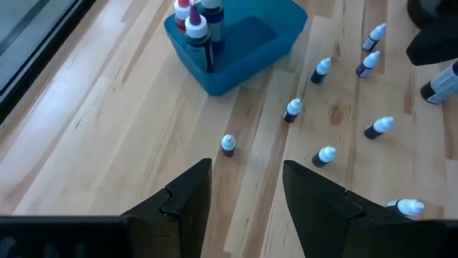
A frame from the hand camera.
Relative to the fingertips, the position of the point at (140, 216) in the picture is lower.
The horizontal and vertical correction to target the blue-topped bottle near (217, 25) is 3 centimeters left and 9 centimeters up.
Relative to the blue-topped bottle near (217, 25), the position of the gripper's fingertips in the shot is lower.
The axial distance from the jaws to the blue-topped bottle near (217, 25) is 28 centimeters.
